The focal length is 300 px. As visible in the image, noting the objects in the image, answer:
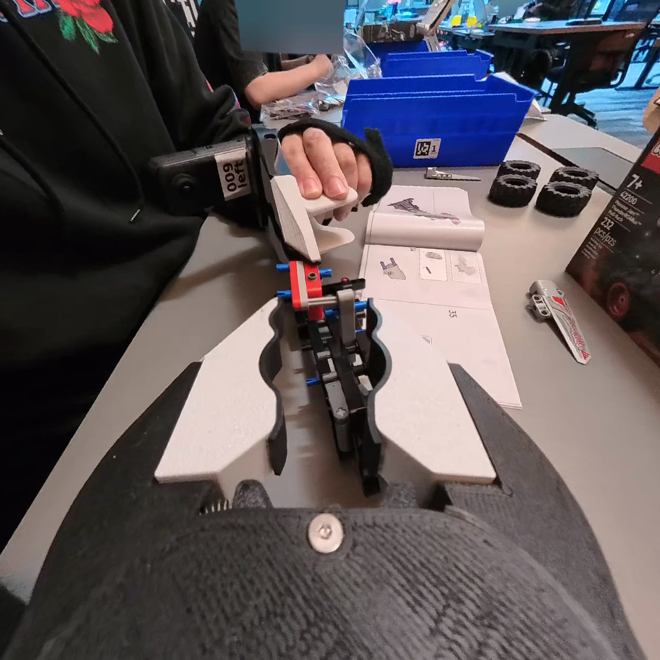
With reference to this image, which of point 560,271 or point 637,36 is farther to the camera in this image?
point 637,36

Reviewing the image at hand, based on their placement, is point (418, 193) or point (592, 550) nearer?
point (592, 550)

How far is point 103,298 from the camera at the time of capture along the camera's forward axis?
0.236 meters

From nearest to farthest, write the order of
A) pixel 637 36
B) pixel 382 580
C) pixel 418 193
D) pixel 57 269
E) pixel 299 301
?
pixel 382 580, pixel 299 301, pixel 57 269, pixel 418 193, pixel 637 36

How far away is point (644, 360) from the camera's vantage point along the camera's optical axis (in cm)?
23.1

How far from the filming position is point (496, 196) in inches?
16.36

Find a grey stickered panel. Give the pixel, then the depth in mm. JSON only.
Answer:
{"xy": [560, 317], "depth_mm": 254}

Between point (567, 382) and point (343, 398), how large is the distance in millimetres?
182

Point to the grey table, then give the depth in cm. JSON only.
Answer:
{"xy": [583, 451], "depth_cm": 18.6}

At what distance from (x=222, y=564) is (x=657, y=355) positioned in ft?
1.049

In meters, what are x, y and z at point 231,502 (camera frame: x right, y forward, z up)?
(-0.022, 0.067, -0.039)

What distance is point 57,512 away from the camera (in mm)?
169

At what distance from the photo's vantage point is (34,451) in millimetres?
233

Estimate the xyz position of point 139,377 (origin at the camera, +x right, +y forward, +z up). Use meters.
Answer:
(-0.151, 0.232, -0.037)

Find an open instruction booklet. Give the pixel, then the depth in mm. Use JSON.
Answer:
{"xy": [431, 279], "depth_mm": 302}

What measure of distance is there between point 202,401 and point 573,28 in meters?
3.676

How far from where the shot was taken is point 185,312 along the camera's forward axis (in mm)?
283

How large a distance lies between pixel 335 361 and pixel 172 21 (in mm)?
441

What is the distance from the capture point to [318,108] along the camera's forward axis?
83.9cm

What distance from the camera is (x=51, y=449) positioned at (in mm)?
238
